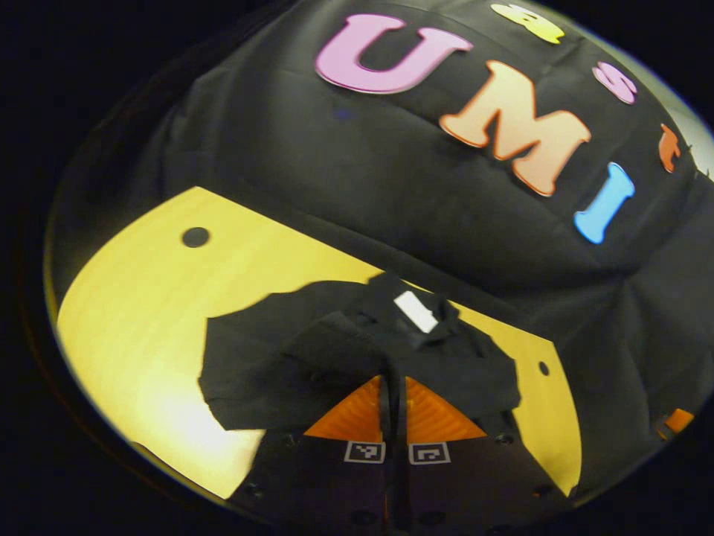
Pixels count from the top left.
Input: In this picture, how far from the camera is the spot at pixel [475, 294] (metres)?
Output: 0.624
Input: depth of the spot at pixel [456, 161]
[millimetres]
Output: 440
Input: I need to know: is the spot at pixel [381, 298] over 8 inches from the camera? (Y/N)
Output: Y
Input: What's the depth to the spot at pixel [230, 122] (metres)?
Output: 0.437
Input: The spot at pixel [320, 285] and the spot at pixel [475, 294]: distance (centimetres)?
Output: 48.1
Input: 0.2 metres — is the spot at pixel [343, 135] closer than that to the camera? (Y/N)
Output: N
